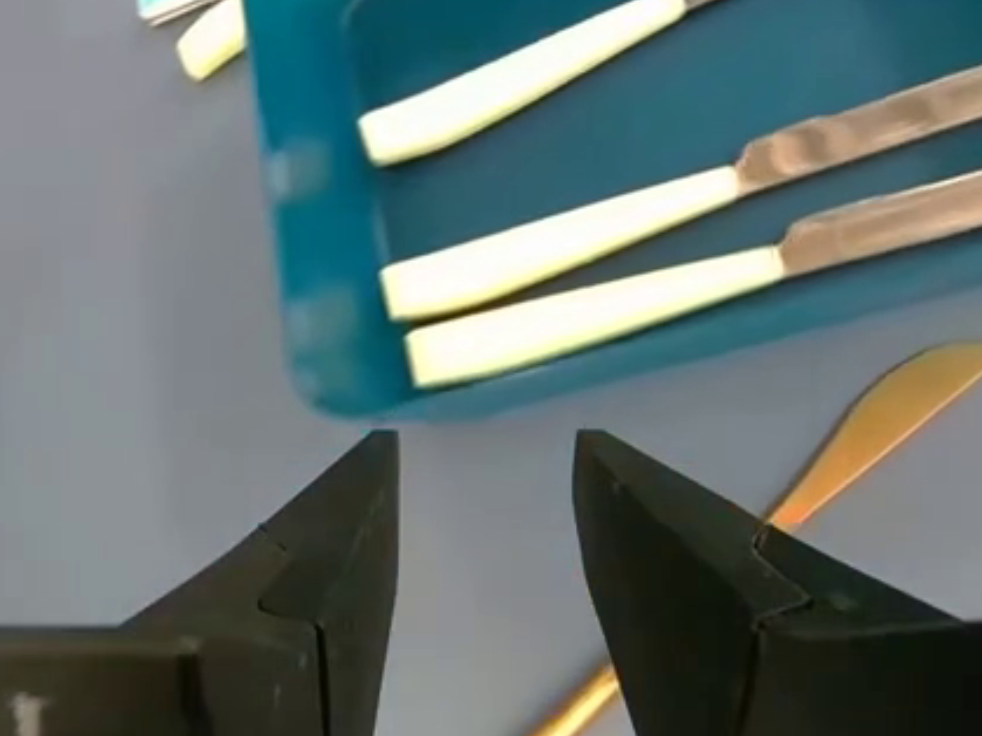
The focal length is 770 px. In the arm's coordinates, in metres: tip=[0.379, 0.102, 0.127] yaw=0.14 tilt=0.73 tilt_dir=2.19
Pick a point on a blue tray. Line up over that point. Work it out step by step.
Blue tray: pixel (301, 202)
Going straight down, the gripper lands at: (632, 510)
Offset right in the image ~ -0.079 m
Offset up in the image ~ 0.085 m
Image right, in the arm's axes = (cos(yaw), sin(yaw)) = (cos(0.14), sin(0.14)) = (0.990, 0.140)
Image up, in the arm's axes = (-sin(yaw), cos(yaw)) = (-0.140, 0.990)
Move = offset right * image right + offset up * image up = -0.079 * (0.990, 0.140) + 0.085 * (-0.140, 0.990) = (-0.090, 0.073) m
New position = tip + move = (0.379, 0.102) + (-0.090, 0.073) = (0.289, 0.175) m
Length of the move = sqrt((-0.090)**2 + 0.073**2) = 0.116 m
Lined up before the move (within 0.02 m)? 0.116 >= 0.02, so no
